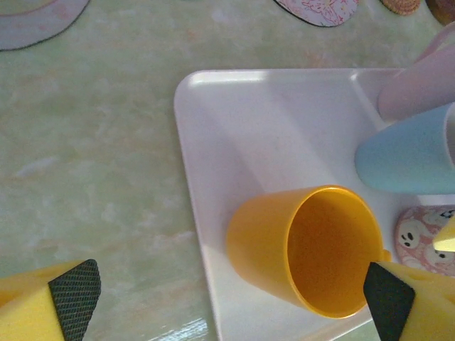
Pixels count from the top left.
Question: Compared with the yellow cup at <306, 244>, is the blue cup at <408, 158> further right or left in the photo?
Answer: Right

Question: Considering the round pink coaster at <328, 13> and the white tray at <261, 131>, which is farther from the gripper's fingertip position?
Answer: The round pink coaster

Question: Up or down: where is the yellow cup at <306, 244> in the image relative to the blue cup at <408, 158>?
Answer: Down

